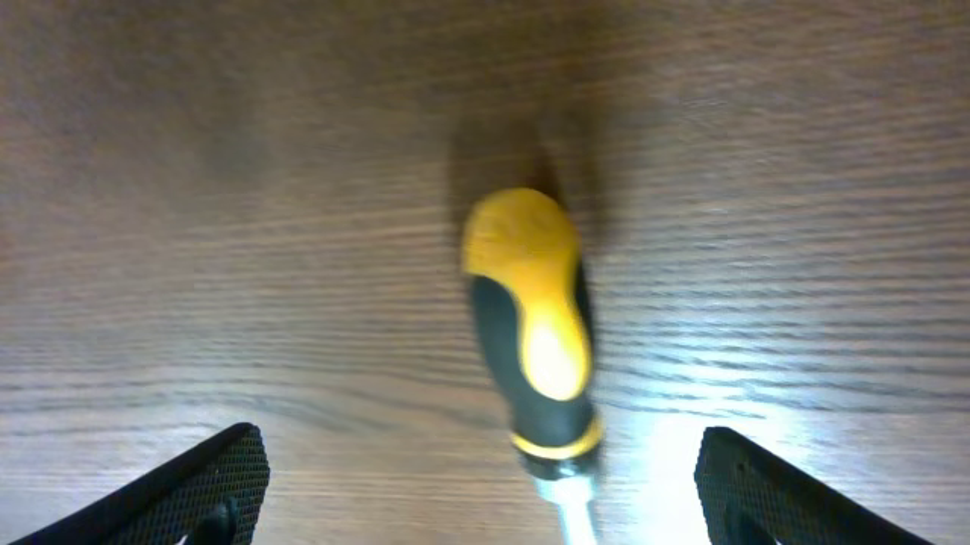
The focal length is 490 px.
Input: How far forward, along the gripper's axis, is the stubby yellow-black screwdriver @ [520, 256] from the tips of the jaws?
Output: Around 2.6 centimeters
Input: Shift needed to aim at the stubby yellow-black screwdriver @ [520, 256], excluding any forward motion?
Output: Right: 0.9 centimeters, up: 3.0 centimeters
